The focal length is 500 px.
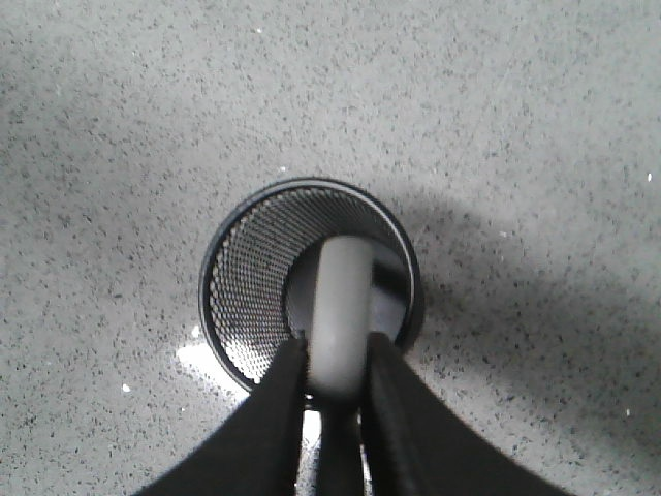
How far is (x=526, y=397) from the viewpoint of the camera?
260 mm

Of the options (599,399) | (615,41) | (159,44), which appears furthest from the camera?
(159,44)

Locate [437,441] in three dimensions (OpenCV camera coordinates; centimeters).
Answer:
(1.5, 2.9, 7.2)

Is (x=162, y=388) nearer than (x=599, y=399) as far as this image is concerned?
No

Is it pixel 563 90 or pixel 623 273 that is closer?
pixel 623 273

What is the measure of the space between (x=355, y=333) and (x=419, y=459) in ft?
0.116

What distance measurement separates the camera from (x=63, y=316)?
0.325 meters

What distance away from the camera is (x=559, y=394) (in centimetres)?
25.7

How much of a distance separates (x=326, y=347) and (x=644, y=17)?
11.50 inches

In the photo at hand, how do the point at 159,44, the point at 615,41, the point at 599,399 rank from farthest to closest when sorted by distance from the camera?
the point at 159,44 → the point at 615,41 → the point at 599,399

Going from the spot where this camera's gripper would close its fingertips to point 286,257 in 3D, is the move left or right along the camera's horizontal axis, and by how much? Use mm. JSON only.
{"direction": "left", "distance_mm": 27}

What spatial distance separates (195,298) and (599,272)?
0.227 metres

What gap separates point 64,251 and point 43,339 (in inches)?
2.24

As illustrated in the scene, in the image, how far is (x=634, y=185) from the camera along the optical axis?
26.9cm

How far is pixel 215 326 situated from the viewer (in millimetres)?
205

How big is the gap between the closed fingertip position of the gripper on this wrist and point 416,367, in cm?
16.8

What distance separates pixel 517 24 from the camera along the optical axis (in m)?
0.299

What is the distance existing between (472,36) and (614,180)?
0.116 m

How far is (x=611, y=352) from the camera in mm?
256

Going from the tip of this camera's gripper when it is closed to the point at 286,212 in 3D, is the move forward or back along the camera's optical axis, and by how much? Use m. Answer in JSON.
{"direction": "forward", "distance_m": 0.108}

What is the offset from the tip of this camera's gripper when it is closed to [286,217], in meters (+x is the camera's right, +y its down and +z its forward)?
(-0.023, -0.041, 0.114)

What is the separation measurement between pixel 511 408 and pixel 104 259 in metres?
0.257

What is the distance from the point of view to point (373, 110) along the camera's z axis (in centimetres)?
30.8

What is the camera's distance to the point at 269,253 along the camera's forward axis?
0.251m

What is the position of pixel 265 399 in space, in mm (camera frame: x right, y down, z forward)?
(-12, 27, 86)

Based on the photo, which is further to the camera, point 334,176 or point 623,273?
point 334,176

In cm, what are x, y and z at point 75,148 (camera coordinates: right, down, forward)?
(-17.6, -6.1, 34.7)
